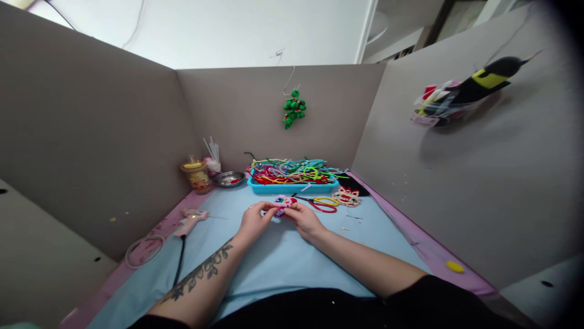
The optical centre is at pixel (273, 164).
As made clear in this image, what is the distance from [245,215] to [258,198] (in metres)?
0.222

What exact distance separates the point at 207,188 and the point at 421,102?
730 millimetres

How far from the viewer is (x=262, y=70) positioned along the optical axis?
0.531 m

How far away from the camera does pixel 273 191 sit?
1.964 ft

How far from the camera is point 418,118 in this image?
33.3 centimetres

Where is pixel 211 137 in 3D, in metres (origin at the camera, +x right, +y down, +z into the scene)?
(-0.291, -0.171, 0.674)

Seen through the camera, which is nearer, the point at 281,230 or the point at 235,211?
the point at 281,230

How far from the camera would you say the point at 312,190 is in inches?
23.53

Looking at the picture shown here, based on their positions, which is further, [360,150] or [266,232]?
[360,150]

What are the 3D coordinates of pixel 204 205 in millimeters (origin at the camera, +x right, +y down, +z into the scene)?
(-252, 199, 527)

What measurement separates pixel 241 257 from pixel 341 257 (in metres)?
0.209

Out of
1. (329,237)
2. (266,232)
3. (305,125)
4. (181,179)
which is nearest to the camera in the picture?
(329,237)

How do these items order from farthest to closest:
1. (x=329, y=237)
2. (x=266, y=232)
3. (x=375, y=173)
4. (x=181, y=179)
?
1. (x=375, y=173)
2. (x=181, y=179)
3. (x=266, y=232)
4. (x=329, y=237)

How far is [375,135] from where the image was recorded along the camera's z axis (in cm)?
59.3

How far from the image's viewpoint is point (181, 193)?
55.4 centimetres

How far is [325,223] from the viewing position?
438mm

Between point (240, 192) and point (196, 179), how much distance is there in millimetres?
189

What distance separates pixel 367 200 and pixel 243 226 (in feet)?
1.576

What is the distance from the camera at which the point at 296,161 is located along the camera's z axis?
72.5 cm

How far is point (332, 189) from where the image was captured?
1.998 feet

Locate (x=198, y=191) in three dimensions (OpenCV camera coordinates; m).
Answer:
(-0.310, 0.150, 0.594)

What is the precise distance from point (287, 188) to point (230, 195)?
0.238 m

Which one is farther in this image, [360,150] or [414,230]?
[360,150]
